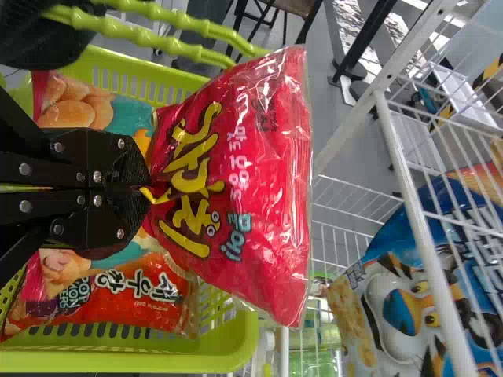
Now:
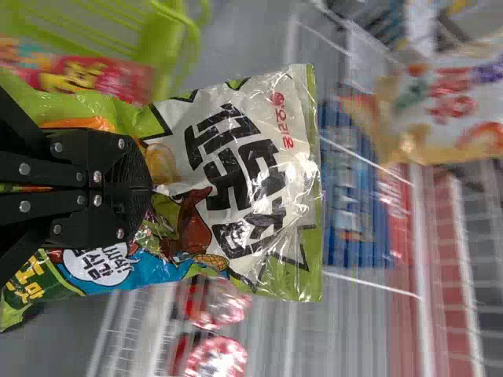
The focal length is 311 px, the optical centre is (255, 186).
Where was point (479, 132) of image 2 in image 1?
out of view
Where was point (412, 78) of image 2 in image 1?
out of view
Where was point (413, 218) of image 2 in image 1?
out of view
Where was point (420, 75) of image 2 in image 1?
out of view
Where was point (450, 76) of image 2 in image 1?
out of view
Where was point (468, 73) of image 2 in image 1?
out of view
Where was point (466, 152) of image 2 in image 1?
out of view
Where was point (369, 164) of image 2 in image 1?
out of view
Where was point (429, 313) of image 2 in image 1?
out of view
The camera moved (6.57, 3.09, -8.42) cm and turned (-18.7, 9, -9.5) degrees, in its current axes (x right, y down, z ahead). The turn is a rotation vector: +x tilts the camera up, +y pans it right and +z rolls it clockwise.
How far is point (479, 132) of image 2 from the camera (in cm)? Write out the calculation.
Match in image 1: out of view, so can't triangulate
Depth ≈ 35.5 cm
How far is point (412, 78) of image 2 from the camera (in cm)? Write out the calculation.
Match in image 1: out of view, so can't triangulate
Depth ≈ 43.0 cm
